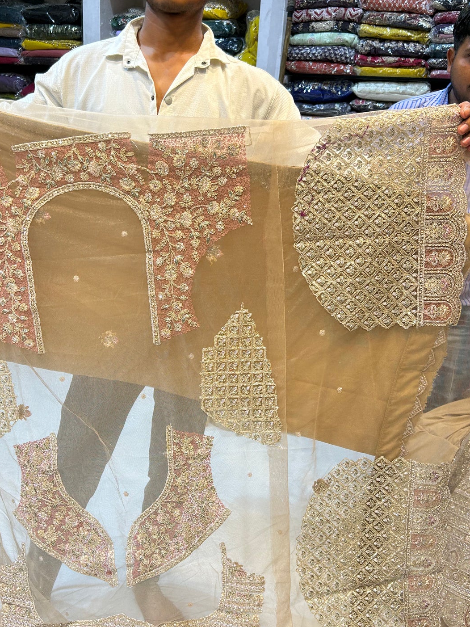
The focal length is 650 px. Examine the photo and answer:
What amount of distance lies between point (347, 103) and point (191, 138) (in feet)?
6.91

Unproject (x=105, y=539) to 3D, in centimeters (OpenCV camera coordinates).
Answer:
(-26, 44, 126)

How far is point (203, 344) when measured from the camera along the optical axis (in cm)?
120

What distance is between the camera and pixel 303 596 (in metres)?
1.22

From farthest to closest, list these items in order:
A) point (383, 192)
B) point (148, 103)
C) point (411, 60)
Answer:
1. point (411, 60)
2. point (148, 103)
3. point (383, 192)

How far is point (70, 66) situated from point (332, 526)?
108 centimetres

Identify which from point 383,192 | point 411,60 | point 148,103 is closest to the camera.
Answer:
point 383,192

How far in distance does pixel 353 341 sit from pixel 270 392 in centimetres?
17

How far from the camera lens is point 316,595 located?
3.96ft

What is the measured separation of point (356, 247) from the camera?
3.70 ft

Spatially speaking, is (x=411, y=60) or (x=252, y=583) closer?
(x=252, y=583)

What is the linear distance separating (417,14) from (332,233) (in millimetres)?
2142

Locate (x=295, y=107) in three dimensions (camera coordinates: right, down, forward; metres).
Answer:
(0.13, -0.45, 1.46)

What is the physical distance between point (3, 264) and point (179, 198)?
1.13ft

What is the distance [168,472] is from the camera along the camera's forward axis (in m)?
1.23

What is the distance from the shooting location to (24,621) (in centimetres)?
126

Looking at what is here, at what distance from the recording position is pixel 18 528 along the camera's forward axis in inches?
50.2

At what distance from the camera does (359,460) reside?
3.90 ft

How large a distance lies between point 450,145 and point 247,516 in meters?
0.75

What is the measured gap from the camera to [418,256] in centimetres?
113

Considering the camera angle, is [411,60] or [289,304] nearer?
[289,304]

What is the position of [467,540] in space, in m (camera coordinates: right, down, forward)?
(0.50, 0.49, 1.39)
